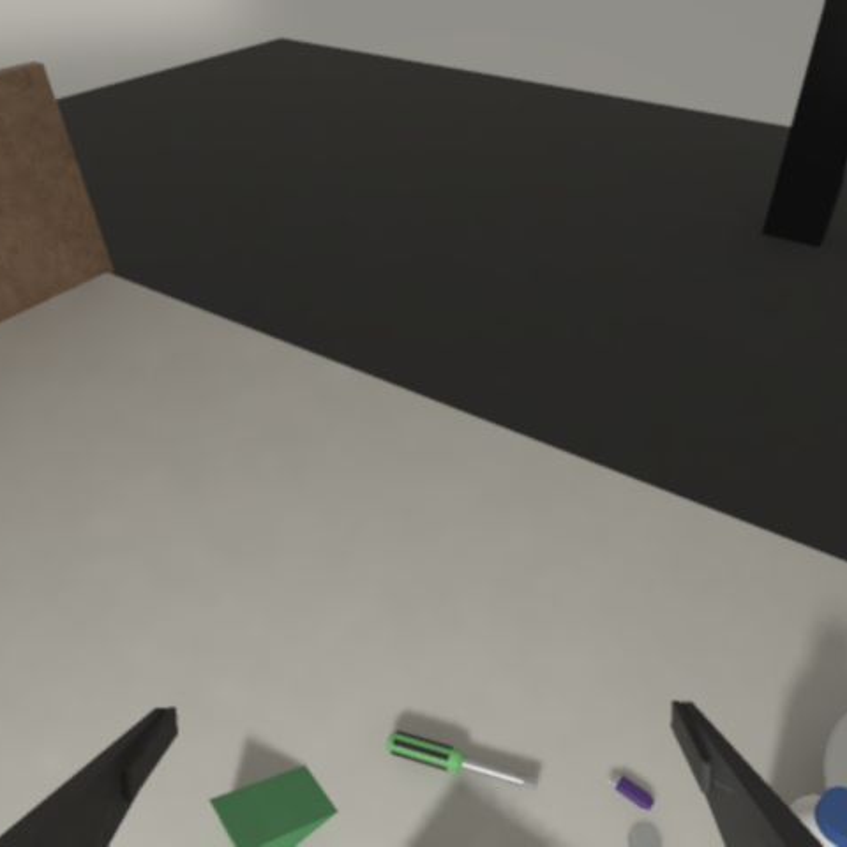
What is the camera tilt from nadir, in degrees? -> 51
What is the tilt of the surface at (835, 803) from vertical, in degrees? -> 90
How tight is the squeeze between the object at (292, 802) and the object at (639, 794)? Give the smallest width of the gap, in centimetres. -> 19.8
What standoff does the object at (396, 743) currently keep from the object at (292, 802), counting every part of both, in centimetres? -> 5.2
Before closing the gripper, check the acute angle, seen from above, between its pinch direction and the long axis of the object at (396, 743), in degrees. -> 17
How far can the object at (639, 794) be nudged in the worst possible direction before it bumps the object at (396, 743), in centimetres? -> 5.3
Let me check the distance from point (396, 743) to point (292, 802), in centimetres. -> 8.2
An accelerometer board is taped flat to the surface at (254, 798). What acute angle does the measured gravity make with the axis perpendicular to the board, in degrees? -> 33
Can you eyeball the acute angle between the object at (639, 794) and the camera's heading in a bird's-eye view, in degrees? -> 47
